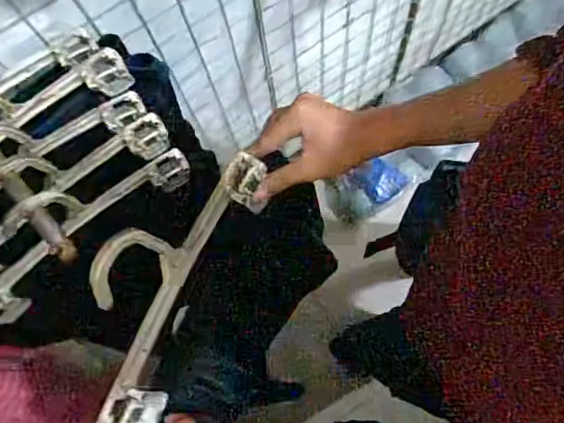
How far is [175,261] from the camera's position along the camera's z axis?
42.4 cm

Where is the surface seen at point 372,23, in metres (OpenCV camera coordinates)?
(0.170, -0.353, 0.994)

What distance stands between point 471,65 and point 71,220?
118.1cm

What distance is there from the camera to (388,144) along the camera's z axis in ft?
1.517

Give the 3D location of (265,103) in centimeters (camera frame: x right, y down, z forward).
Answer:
(-3.0, -20.2, 99.4)

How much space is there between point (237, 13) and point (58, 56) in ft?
0.959

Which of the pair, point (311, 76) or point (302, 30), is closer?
point (302, 30)

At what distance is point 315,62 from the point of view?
991 millimetres

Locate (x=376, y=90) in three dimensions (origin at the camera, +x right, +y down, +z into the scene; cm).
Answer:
(22.8, -29.3, 128.7)

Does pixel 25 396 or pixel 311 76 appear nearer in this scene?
pixel 25 396

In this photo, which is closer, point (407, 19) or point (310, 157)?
point (310, 157)

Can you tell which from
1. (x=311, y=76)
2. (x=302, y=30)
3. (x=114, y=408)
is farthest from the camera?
(x=311, y=76)

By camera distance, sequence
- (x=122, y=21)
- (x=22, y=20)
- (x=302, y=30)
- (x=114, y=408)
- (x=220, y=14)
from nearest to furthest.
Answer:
(x=114, y=408), (x=22, y=20), (x=122, y=21), (x=220, y=14), (x=302, y=30)

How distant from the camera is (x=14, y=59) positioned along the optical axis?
0.547 meters

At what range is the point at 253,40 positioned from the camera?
807mm

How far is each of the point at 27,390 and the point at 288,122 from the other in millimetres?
593

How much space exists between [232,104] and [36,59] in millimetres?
446

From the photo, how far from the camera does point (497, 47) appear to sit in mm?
1377

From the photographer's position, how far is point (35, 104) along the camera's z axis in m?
0.495

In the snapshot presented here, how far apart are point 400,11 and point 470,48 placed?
0.427 m

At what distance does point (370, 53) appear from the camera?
109.2cm

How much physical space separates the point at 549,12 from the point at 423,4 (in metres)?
0.545

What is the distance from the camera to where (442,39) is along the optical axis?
4.143 ft
